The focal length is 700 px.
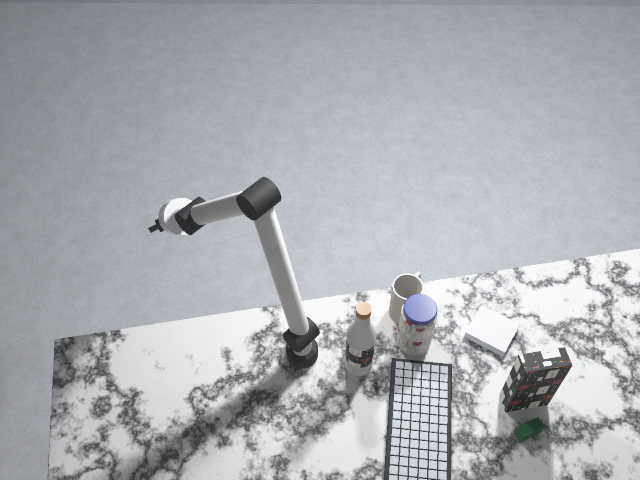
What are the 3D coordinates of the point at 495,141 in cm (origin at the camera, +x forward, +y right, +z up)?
(301.9, 75.5, 42.4)

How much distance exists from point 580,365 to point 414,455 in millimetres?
432

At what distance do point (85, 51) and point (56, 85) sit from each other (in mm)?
260

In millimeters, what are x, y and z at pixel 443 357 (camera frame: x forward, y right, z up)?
(1540, 271, -258)

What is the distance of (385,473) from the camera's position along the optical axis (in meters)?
1.373

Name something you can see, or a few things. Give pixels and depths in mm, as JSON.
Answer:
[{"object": "keyboard", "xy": [419, 421], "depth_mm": 1437}]

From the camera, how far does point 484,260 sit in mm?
2643

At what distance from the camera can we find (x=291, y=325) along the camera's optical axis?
142.2 centimetres

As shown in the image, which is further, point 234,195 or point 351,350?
point 351,350

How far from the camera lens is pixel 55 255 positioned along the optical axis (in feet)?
8.723

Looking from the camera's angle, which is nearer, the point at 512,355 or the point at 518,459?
the point at 518,459

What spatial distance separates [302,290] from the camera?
8.409 ft

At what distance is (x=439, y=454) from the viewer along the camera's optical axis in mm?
1392

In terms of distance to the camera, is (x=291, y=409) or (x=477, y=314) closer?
(x=291, y=409)

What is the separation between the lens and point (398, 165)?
9.630 ft

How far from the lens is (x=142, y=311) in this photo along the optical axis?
8.236 feet

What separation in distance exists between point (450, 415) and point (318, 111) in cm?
194.9

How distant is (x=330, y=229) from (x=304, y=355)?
126.4cm
